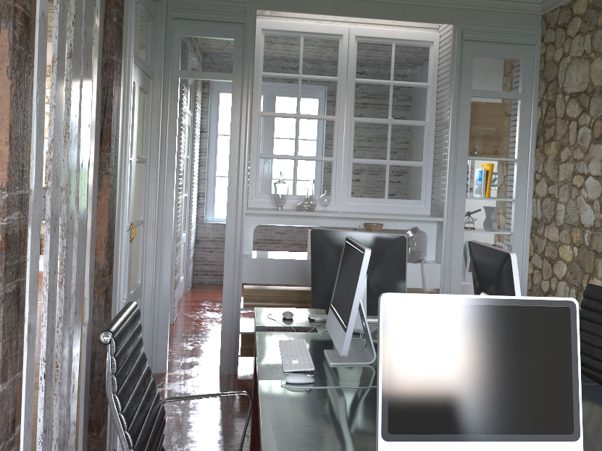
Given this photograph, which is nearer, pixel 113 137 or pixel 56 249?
pixel 56 249

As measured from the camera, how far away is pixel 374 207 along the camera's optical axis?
201 inches

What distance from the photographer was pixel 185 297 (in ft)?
24.7

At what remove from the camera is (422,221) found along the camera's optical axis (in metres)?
5.00

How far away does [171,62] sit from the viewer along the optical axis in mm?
4549

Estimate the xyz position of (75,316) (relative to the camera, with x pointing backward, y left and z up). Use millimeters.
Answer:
(-2716, 933, -377)

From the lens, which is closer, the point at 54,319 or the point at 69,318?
the point at 54,319

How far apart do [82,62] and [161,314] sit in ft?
8.11

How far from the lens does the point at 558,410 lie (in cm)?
150

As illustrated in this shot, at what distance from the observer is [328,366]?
8.34 ft

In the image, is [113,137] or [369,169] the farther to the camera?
[369,169]

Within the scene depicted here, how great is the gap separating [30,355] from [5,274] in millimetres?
497

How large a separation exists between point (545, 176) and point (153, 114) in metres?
2.85

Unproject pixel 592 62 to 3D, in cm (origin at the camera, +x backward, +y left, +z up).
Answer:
(-401, -187, 104)

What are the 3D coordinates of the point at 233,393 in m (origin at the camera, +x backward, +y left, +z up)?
(-2.34, 0.24, -0.60)

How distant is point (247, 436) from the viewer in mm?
3677

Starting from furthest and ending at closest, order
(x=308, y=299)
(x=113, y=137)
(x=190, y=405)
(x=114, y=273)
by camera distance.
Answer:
(x=308, y=299) → (x=190, y=405) → (x=114, y=273) → (x=113, y=137)

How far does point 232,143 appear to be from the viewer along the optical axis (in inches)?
182

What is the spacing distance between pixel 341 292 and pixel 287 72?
8.99 ft

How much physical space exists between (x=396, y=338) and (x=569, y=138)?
3.37 metres

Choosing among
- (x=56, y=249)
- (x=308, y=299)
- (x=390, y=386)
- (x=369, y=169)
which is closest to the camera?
(x=390, y=386)

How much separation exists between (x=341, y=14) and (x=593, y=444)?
3553mm

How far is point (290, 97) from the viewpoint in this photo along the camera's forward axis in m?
5.00
